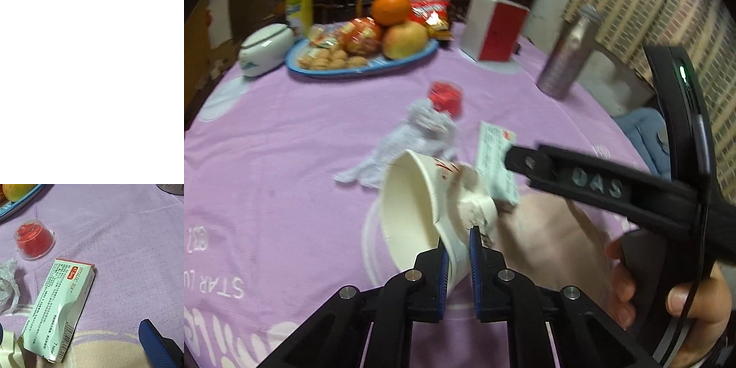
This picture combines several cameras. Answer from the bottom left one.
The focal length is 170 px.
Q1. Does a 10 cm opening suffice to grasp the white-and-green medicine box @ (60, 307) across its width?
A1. yep

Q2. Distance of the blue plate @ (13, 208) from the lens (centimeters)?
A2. Close to 28.5 cm.

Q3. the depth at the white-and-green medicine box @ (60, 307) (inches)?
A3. Depth: 6.0 in.

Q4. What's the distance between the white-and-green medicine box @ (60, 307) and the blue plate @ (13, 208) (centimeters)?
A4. Looks like 22.4 cm.

